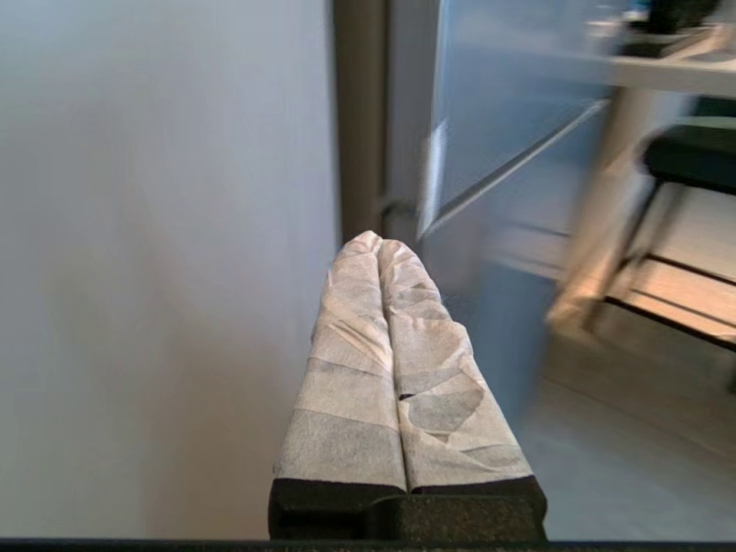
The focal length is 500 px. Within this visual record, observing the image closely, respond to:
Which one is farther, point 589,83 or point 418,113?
point 589,83

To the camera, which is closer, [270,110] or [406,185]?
[270,110]

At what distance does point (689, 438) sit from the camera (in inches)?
50.76

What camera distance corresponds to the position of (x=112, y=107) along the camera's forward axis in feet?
0.973

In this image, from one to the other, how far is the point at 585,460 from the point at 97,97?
4.190 ft

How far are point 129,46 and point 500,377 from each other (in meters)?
0.824

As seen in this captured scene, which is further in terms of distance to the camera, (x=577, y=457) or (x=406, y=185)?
(x=577, y=457)

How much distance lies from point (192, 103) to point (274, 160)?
0.098 meters

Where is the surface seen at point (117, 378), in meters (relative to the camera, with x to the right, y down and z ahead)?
(-0.189, 0.077, 0.361)

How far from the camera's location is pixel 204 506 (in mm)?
497

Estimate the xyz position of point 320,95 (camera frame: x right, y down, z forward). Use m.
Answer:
(-0.044, -0.164, 0.452)

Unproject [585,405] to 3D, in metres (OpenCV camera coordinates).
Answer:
(0.572, 0.342, 1.351)

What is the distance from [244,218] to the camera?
418 mm

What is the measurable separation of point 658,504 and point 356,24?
1217 mm

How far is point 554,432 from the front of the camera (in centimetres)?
128.1

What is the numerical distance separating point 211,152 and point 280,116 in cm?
7.6

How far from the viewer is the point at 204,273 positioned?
0.399m

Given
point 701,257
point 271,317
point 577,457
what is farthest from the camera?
point 701,257

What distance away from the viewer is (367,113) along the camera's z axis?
493 mm

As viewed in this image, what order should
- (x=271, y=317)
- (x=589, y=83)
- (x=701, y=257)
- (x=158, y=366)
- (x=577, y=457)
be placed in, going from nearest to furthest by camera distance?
(x=158, y=366)
(x=271, y=317)
(x=589, y=83)
(x=577, y=457)
(x=701, y=257)

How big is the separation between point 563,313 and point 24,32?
160.9cm

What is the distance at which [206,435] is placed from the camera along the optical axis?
46.6 cm

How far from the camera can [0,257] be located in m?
0.270
